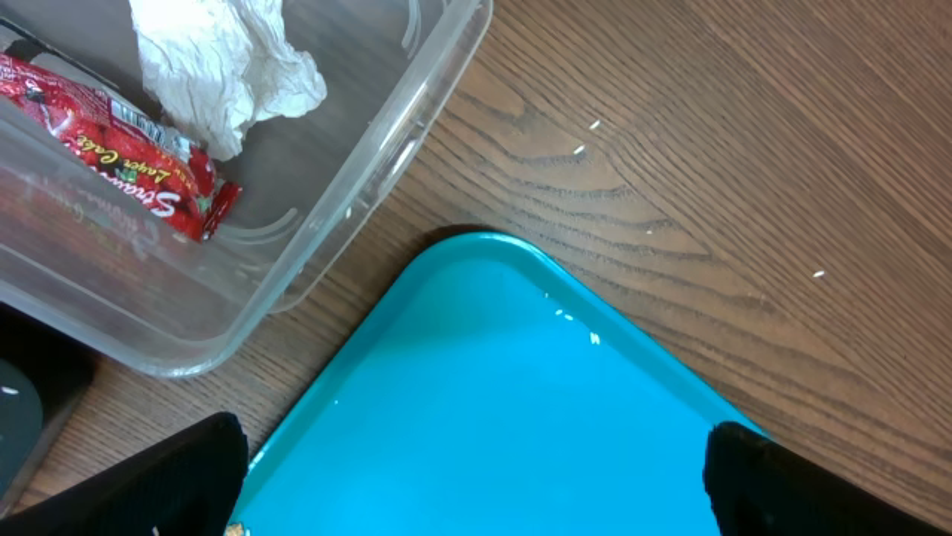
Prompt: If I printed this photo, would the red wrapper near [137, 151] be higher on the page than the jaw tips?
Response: yes

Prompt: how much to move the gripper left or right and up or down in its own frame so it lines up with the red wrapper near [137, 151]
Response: left 0.135 m / up 0.031 m

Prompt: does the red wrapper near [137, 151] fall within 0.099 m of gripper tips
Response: no

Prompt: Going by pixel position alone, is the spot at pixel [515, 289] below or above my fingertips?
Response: above

